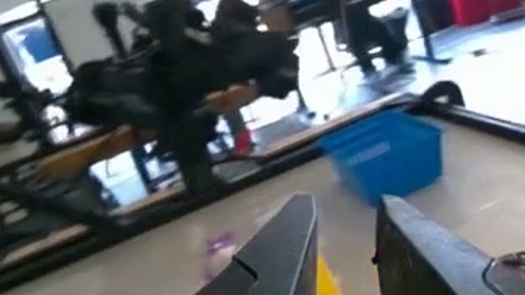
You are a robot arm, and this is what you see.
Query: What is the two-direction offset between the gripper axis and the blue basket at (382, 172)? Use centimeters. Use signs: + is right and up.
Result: 6.8, -17.3
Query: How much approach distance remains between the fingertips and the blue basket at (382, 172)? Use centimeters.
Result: 40.8
